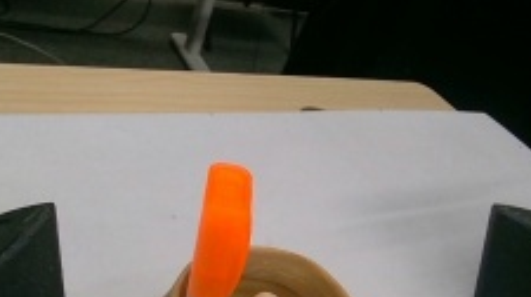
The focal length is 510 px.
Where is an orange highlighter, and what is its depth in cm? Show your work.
Position in the image: (227, 218)
Edge pixels: (196, 249), (247, 258)
Apparent size = sqrt((247 - 196)^2 + (258 - 249)^2) = 52 px
Physical size ≈ 1.6 cm
Distance from the camera = focal length * physical size / apparent size = 510 * 1.6 / 52 = 15.7 cm
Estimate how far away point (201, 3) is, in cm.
168.8
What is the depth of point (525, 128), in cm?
100.7
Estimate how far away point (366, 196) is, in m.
0.41
